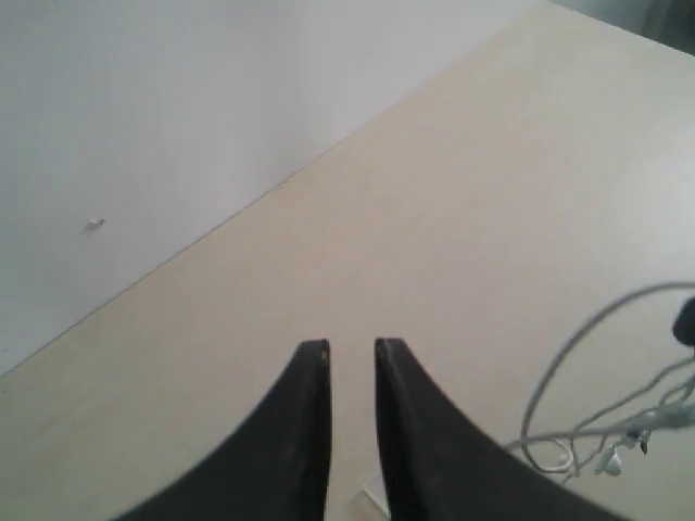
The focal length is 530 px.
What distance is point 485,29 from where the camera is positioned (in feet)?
3.12

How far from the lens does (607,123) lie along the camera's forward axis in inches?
31.75

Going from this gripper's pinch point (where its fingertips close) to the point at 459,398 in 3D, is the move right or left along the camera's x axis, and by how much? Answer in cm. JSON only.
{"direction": "right", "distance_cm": 12.1}

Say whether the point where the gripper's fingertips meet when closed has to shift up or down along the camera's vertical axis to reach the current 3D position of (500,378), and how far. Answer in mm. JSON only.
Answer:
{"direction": "down", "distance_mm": 123}

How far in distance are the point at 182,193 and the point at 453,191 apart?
1.208ft

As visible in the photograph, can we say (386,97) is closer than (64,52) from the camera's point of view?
No

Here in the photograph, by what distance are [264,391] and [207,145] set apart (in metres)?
0.30

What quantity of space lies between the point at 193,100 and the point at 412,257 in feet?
1.08

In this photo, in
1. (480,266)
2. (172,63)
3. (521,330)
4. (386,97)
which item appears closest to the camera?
(172,63)

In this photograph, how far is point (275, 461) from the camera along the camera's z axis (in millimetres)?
72

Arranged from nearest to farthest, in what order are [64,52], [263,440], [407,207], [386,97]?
[263,440] → [64,52] → [407,207] → [386,97]

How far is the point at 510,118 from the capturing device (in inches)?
32.94

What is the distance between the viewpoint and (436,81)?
91.4 centimetres

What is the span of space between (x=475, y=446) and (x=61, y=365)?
701 millimetres

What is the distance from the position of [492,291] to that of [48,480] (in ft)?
1.76

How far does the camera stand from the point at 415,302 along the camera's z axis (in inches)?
25.80

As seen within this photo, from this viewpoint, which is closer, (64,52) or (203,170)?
(64,52)

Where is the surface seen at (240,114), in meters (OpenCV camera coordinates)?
(-0.132, -0.153, 0.675)

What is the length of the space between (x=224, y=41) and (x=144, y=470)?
471 millimetres

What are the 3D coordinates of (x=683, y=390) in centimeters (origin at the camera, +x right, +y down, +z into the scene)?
(34.3, 15.6, 54.8)

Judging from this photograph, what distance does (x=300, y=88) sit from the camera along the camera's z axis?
0.72 meters

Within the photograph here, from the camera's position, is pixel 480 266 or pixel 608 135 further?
pixel 608 135

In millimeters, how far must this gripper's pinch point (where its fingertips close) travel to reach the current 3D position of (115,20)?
500

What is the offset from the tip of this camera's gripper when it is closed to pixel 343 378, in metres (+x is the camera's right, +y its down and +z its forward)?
(-0.004, 0.129, 0.486)

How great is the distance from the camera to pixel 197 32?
1.865 ft

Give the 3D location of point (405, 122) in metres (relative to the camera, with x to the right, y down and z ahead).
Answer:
(0.097, -0.184, 0.861)

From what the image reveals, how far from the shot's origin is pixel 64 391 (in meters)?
0.64
